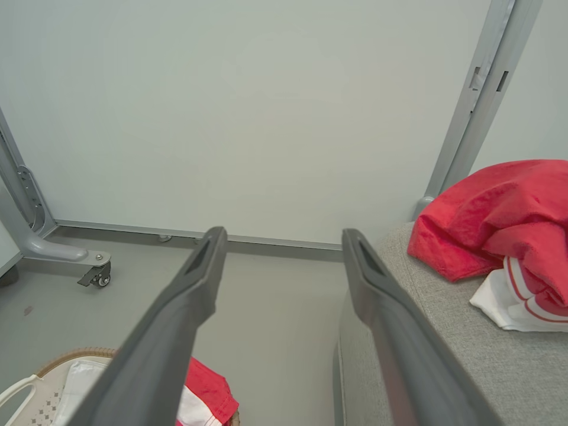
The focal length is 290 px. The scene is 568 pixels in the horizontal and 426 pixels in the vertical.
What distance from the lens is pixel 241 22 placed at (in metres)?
0.502

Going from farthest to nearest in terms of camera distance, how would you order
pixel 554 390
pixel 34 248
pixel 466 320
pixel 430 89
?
pixel 34 248 → pixel 430 89 → pixel 466 320 → pixel 554 390

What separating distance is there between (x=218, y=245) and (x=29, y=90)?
762 millimetres

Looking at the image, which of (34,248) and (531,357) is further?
(34,248)

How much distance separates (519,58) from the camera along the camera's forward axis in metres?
0.510

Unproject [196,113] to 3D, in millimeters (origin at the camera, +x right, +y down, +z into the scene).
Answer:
(-183, -208, 596)

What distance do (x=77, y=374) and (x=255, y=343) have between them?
12.37 inches

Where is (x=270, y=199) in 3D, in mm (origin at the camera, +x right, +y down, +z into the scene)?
(-34, -33, 700)

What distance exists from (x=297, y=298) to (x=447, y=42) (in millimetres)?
597

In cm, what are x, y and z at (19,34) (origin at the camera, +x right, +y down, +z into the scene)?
(-51.7, -35.1, 52.0)

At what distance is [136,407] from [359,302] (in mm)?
62

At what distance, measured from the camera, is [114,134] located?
63.0 cm

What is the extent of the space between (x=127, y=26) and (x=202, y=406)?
2.061ft

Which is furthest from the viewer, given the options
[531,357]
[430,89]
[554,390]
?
[430,89]

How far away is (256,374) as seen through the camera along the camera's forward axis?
1.796 ft

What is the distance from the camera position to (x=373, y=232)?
2.399 ft

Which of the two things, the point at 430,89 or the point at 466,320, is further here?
the point at 430,89

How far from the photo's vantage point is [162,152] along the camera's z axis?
2.127ft

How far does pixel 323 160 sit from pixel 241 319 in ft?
1.301

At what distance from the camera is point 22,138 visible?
2.119 feet

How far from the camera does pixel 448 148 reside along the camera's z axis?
23.96 inches

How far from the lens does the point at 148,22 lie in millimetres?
507

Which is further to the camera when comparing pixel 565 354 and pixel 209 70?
pixel 209 70
